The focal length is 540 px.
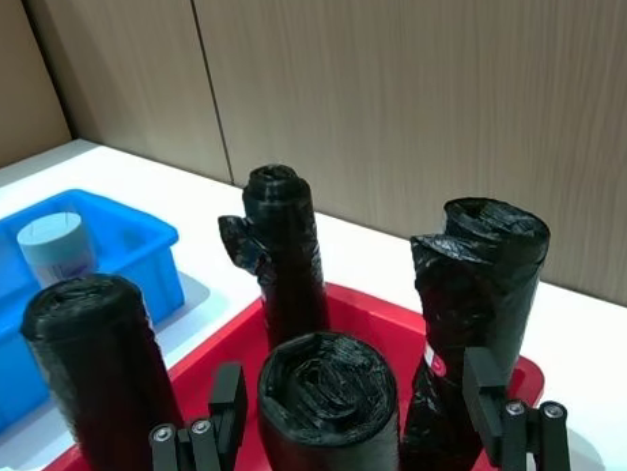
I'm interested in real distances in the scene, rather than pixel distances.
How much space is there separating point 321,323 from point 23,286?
1.138 feet

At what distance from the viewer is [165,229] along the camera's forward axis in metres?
0.454

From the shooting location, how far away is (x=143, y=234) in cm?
47.4

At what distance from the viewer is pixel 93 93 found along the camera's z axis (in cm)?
80.7

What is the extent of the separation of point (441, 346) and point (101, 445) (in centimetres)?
15.4

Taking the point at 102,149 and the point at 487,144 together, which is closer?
the point at 487,144

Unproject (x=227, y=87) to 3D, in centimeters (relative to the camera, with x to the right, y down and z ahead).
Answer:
(-9.6, -16.6, 59.8)

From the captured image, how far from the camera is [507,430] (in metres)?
0.134

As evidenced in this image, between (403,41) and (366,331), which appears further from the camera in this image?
(403,41)

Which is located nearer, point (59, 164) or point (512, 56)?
point (512, 56)

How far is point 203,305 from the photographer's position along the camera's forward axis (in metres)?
0.480

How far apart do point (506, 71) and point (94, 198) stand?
39.1 cm

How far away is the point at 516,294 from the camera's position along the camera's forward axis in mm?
220

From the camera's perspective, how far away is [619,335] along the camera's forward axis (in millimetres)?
383

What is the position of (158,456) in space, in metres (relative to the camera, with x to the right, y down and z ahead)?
(-0.037, 0.054, 0.135)

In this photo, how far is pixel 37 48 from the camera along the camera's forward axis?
826mm

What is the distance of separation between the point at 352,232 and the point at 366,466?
0.410 m
